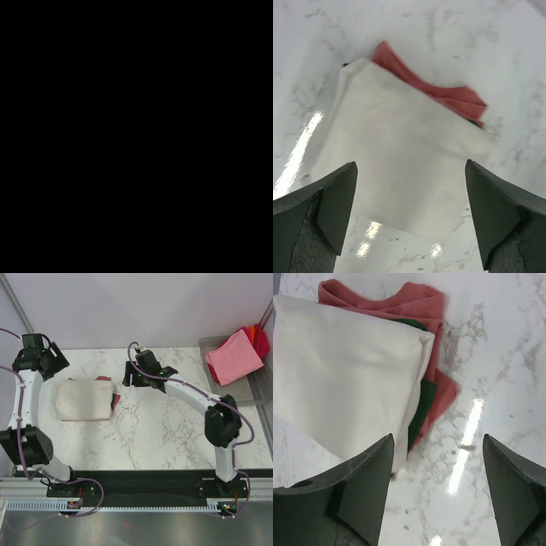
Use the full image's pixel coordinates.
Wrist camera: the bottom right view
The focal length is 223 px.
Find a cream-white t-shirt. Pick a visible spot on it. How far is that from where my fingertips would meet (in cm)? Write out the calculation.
Where the fingertips would meet: pixel (437, 441), depth ≈ 14.9 cm
Cream-white t-shirt: pixel (339, 375), depth ≈ 30.1 cm
Forward = object depth - fingertip depth = 30.1 - 14.9 = 15.2 cm
Right of the fingertips ≈ -13.5 cm
Down from the fingertips ≈ -6.7 cm
Distance = sqrt(forward^2 + right^2 + down^2) = sqrt(15.2^2 + (-13.5)^2 + (-6.7)^2) = 21.4 cm
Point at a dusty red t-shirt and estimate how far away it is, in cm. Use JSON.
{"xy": [430, 307], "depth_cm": 29.1}
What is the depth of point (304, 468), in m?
0.443
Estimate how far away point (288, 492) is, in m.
0.060
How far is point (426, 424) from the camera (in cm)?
30.6
